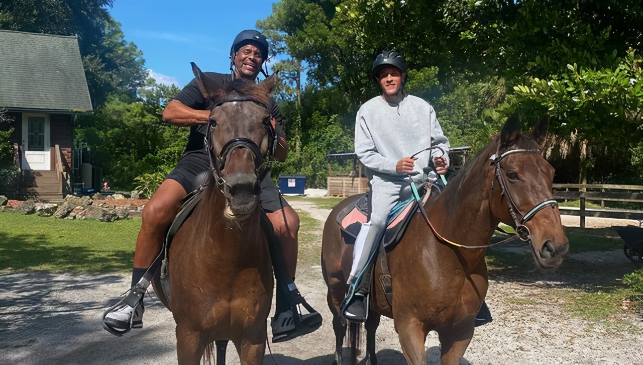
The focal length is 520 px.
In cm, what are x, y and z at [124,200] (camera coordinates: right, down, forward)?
(-843, 76, 2206)

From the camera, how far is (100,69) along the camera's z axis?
49625mm

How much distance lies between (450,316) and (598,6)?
755 cm

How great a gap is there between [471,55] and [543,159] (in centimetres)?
833

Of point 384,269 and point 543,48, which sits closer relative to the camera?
point 384,269

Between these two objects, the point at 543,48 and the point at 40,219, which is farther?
the point at 40,219

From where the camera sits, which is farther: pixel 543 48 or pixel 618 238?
pixel 618 238

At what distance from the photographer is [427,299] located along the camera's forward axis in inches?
155

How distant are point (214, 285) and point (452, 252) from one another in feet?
5.94

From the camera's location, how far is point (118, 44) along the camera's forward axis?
59250mm

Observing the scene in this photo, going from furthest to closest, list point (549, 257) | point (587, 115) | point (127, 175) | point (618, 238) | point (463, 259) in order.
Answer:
1. point (127, 175)
2. point (618, 238)
3. point (587, 115)
4. point (463, 259)
5. point (549, 257)

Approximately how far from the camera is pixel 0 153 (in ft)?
74.3

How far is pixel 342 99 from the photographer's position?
35.8 m

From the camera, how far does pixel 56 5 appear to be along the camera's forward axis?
43.0m

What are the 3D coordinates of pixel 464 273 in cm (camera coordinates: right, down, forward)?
(110, 70, 396)

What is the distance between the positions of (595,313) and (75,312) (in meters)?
7.63

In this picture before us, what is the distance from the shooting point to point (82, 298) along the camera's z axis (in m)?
8.39

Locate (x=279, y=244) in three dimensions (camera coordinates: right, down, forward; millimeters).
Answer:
(-337, 488, 4090)

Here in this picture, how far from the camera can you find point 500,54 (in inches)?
376

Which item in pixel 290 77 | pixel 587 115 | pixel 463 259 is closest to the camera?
pixel 463 259

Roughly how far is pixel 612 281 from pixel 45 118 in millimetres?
25360

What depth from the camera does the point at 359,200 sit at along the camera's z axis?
16.9 ft

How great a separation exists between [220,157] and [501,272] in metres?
9.19
